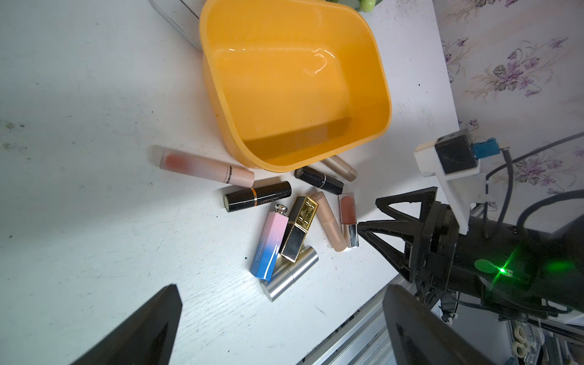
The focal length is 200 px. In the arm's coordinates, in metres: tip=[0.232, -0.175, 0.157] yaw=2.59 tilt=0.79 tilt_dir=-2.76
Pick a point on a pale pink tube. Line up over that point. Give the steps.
Pale pink tube: pixel (325, 214)
Where the gripper would land: (218, 247)
Offset right in the picture ~ 0.137 m
Offset up in the picture ~ 0.031 m
Picture right, in the arm's axes = (cos(yaw), sin(yaw)) = (cos(2.59), sin(2.59)) = (-0.852, 0.524)
Picture up, in the arm's axes = (-sin(yaw), cos(yaw)) = (-0.524, -0.852)
Move = offset right * picture right + offset up * picture up = 0.137 * (-0.852, 0.524) + 0.031 * (-0.524, -0.852) = (-0.133, 0.045) m
Target = tip + move = (0.232, -0.175) + (-0.133, 0.045) = (0.099, -0.130) m
Length of the move = sqrt((-0.133)**2 + 0.045**2) = 0.140 m
Lined up to begin with (within 0.02 m)? 0.140 >= 0.02, so no
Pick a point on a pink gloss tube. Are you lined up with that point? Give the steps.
Pink gloss tube: pixel (197, 166)
Where the gripper would land: (218, 247)
Offset right in the picture ~ -0.026 m
Offset up in the picture ~ 0.078 m
Picture right, in the arm's axes = (cos(yaw), sin(yaw)) = (cos(2.59), sin(2.59)) = (-0.852, 0.524)
Picture up, in the arm's axes = (-sin(yaw), cos(yaw)) = (-0.524, -0.852)
Move = offset right * picture right + offset up * picture up = -0.026 * (-0.852, 0.524) + 0.078 * (-0.524, -0.852) = (-0.019, -0.080) m
Target = tip + move = (0.232, -0.175) + (-0.019, -0.080) = (0.213, -0.255) m
Length of the move = sqrt((-0.019)**2 + (-0.080)**2) = 0.082 m
Lined up (within 0.02 m)? 0.082 >= 0.02, so no
